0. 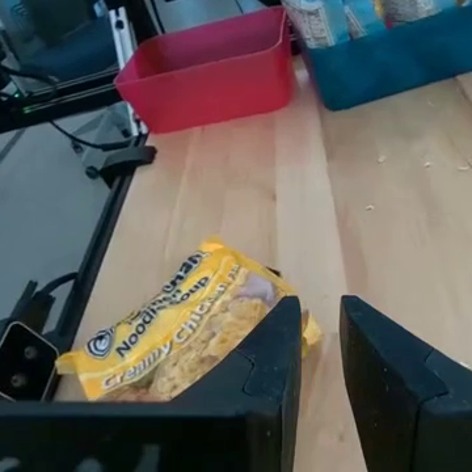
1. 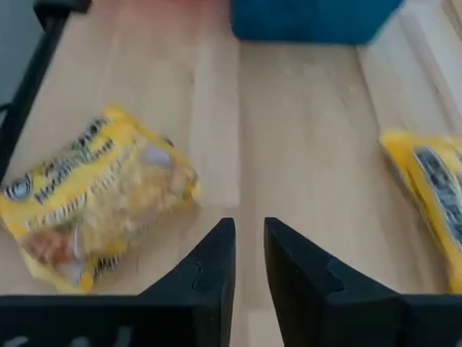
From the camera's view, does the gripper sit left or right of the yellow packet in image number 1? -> Right.
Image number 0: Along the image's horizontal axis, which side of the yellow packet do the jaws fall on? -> Right.
